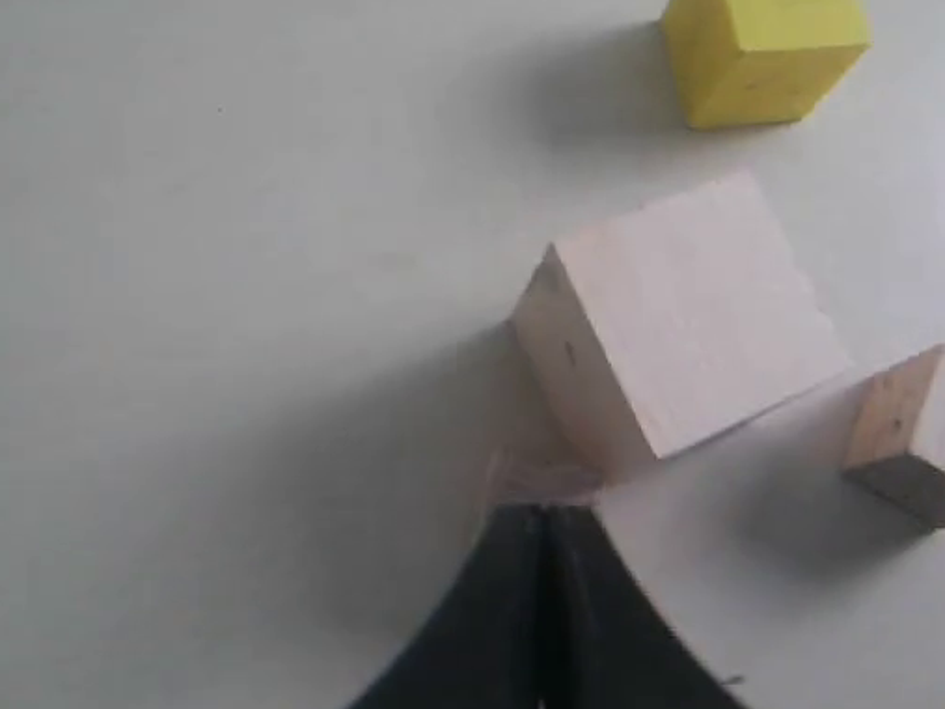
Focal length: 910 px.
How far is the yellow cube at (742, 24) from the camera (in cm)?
38.7
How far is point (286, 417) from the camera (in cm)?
34.2
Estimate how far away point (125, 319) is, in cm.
34.1
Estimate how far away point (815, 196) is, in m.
0.422
